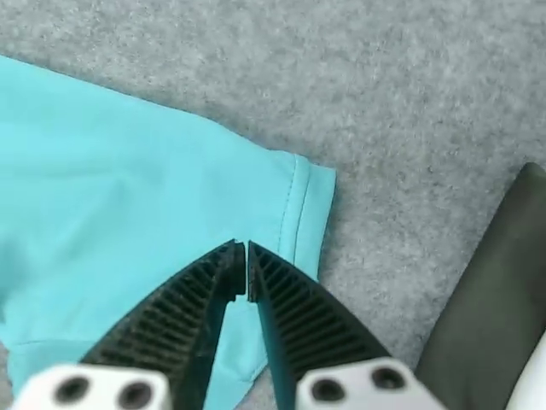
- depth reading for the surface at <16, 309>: 0.22 m
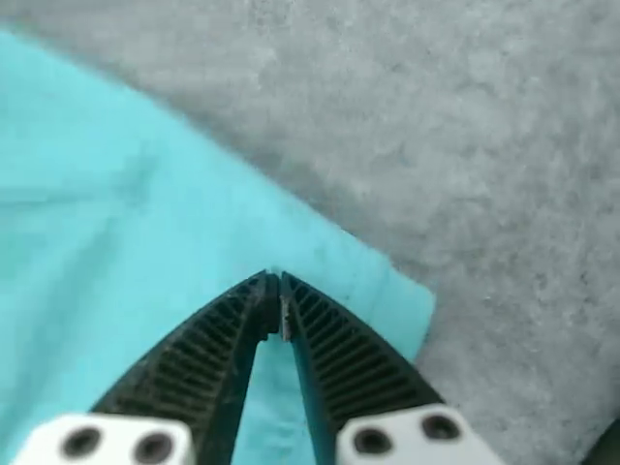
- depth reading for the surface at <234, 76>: 0.14 m
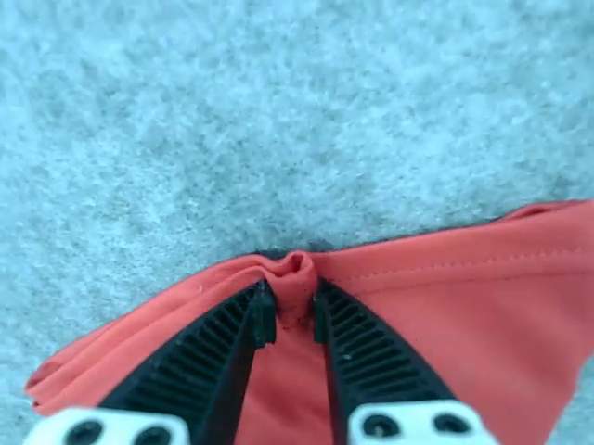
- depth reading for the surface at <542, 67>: 0.09 m
